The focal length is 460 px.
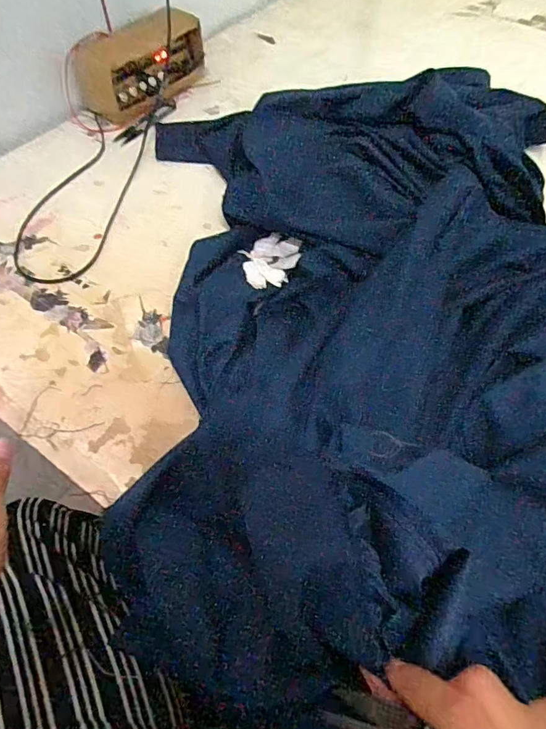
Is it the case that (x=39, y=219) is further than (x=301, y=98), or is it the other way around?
(x=301, y=98)

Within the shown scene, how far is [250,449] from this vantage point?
14.94 inches

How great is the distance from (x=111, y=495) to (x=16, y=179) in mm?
439

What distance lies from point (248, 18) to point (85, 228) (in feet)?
1.900

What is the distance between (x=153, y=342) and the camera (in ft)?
1.465

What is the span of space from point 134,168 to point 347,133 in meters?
0.268

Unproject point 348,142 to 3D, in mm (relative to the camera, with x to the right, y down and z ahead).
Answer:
(89, -260, 537)

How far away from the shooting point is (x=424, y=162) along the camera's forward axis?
503 mm

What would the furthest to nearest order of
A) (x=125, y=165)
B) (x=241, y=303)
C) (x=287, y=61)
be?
(x=287, y=61), (x=125, y=165), (x=241, y=303)

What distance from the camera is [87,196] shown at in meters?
0.551

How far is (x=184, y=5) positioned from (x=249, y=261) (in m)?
0.515

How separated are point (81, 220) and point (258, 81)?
14.49 inches

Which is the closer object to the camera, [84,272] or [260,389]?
[260,389]

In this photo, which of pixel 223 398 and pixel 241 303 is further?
pixel 241 303

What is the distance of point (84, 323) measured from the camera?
45.6 cm

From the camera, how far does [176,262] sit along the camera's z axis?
498 millimetres

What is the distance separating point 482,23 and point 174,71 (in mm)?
553

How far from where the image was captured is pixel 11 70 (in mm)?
566

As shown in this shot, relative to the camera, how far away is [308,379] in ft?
1.320

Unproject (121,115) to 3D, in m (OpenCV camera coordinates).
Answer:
(-0.206, -0.339, 0.624)

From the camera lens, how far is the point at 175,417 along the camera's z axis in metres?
0.402

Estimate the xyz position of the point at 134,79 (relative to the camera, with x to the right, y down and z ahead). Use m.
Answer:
(-0.189, -0.389, 0.625)

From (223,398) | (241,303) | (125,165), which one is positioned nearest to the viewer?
(223,398)
